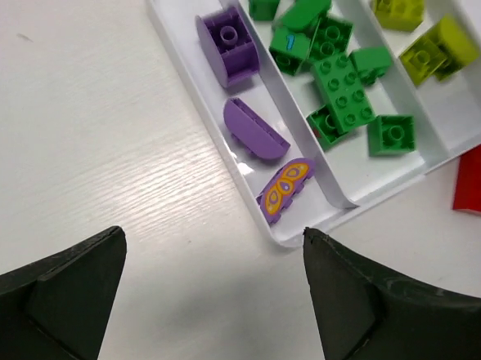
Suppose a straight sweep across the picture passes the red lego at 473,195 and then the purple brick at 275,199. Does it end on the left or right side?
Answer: Left
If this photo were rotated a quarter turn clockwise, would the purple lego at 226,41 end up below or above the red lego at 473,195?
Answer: Above
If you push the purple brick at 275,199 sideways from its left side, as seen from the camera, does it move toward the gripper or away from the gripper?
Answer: Away from the gripper
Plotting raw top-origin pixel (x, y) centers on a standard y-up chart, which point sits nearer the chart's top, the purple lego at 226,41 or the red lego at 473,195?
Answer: The red lego
